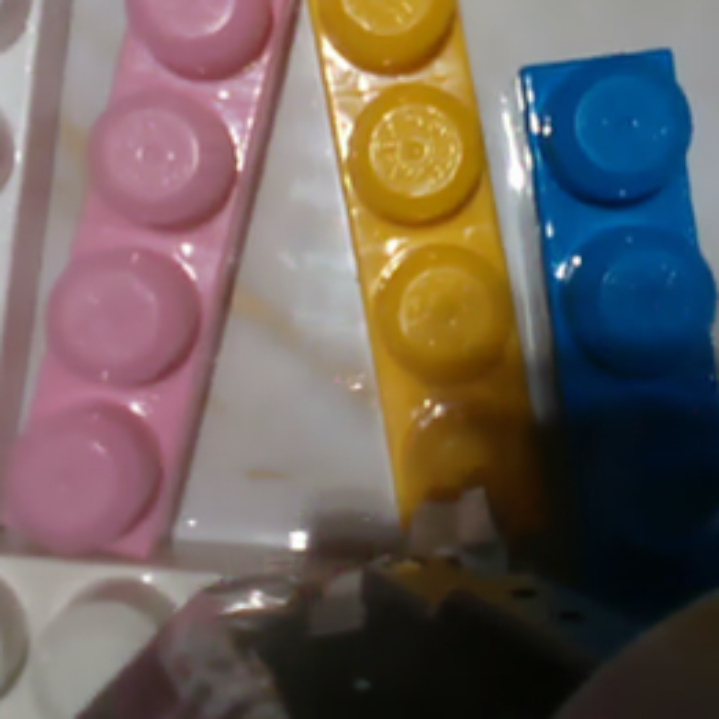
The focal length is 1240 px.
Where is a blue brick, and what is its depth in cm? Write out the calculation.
Location: (651, 455)
Edges: (554, 346), (713, 326)
Span in pixels = √((713 − 554)² + (346 − 326)²) = 160 px
Physical span ≈ 3.1 cm
Depth = focal length × physical span ÷ span in pixels = 1240 × 3.1 ÷ 160 = 24.0 cm
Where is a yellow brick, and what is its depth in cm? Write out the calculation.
Location: (461, 431)
Edges: (355, 247), (496, 221)
Span in pixels = √((496 − 355)² + (247 − 221)²) = 143 px
Physical span ≈ 3.0 cm
Depth = focal length × physical span ÷ span in pixels = 1240 × 3.0 ÷ 143 = 26.0 cm
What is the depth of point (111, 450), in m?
0.240
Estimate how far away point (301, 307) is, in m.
0.278
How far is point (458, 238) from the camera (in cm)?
25.6
